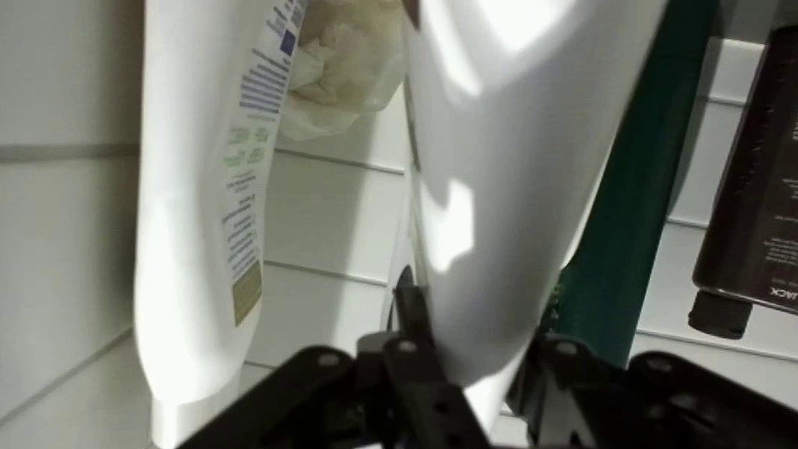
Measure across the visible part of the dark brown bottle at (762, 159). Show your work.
Real size ≈ 12.8 cm
Endpoints: (762, 54), (762, 305)
Size in pixels = 305 - 54 = 251 px
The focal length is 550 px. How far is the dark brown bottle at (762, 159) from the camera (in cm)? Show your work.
Distance = focal length · real size / size in pixels = 550 · 12.8 / 251 = 28.0 cm
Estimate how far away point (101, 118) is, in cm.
17.3
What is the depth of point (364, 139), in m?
0.337
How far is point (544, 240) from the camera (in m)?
0.130
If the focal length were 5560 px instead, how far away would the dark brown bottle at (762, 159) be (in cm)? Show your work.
Distance = focal length · real size / size in pixels = 5560 · 12.8 / 251 = 283.5 cm
